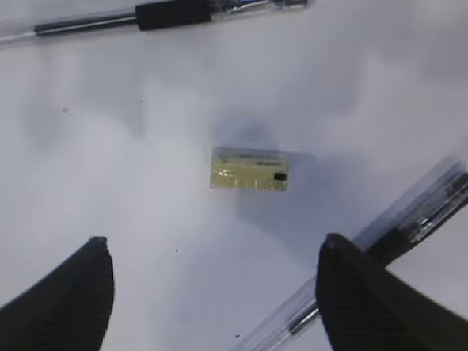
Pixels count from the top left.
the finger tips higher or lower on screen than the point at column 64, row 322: Higher.
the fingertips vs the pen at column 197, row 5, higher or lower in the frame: Lower.
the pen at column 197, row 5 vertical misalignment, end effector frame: Up by 7 centimetres.
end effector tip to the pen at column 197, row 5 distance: 10 centimetres.
